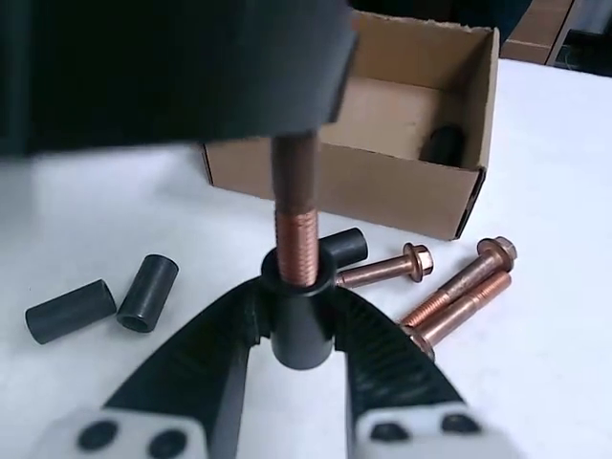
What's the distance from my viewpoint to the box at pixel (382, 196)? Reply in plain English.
Maybe 23.1 centimeters.
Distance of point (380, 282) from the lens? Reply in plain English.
Around 22.3 centimeters.
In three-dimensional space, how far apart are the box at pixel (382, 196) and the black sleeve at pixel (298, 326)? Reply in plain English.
Around 13.1 centimeters.
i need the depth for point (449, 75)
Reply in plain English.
32.4 centimeters, roughly.
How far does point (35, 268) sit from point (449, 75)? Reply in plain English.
About 29.8 centimeters apart.
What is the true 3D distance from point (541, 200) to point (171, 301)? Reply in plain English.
~22.0 centimeters
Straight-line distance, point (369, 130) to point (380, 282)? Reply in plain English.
About 12.5 centimeters, straight-line.
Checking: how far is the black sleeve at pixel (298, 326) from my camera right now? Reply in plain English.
The black sleeve at pixel (298, 326) sits about 11.4 centimeters away.
